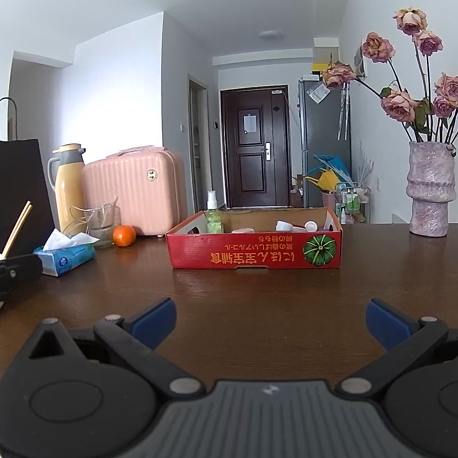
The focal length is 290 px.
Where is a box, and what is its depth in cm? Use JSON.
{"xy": [193, 248], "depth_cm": 53.7}
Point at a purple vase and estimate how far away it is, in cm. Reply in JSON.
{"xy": [431, 174], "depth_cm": 63.0}
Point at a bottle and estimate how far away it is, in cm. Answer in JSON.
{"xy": [211, 218], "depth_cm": 71.1}
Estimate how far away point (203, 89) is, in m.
4.051
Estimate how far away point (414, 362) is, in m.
0.064
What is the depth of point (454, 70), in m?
0.755
